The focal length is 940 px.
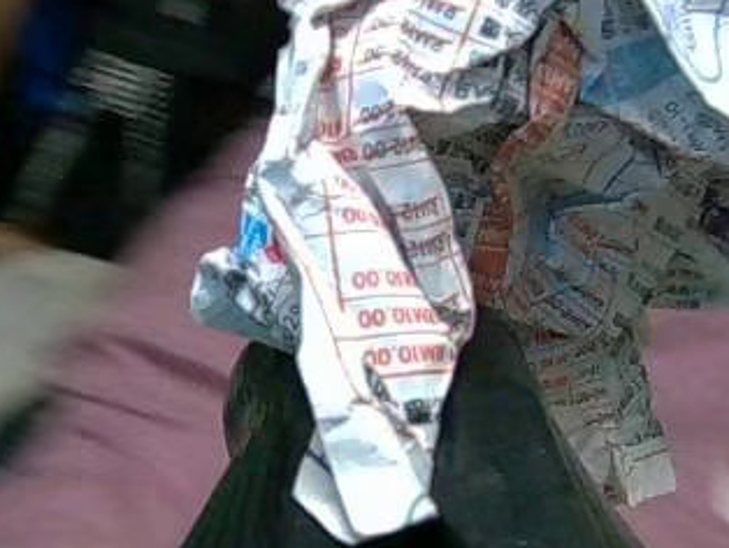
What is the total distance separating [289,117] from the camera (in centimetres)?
8.2

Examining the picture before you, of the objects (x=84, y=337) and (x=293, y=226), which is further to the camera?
(x=84, y=337)

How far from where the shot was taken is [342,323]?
70 millimetres

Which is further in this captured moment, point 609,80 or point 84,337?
point 84,337

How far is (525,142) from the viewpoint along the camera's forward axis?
10.4 centimetres

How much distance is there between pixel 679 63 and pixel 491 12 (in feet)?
0.07

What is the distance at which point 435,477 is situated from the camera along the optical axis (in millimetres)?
64

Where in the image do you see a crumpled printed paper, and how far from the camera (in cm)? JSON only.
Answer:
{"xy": [537, 128], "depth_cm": 10.1}

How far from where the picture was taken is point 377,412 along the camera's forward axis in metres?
0.07

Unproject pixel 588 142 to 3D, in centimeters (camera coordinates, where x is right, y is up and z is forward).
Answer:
(2.5, 1.5, 10.8)

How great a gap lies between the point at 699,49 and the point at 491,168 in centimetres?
2.4

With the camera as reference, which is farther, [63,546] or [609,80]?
[63,546]

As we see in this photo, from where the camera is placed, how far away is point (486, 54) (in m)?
0.09

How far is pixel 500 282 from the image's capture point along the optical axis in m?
0.12

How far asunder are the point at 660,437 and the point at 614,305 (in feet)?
0.09

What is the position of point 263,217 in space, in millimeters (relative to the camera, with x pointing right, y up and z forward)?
(-9, 5, 81)

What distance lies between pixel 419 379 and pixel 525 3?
0.04 meters

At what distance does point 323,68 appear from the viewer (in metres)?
0.09
